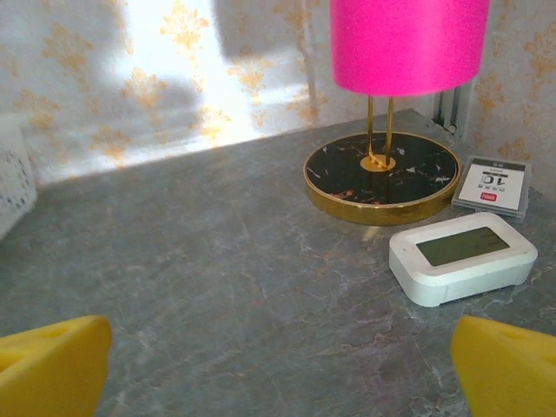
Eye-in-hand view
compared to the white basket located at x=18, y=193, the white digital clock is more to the right in this shot.
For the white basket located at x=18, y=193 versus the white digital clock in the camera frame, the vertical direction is up.
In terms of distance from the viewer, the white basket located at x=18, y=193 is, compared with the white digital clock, farther.
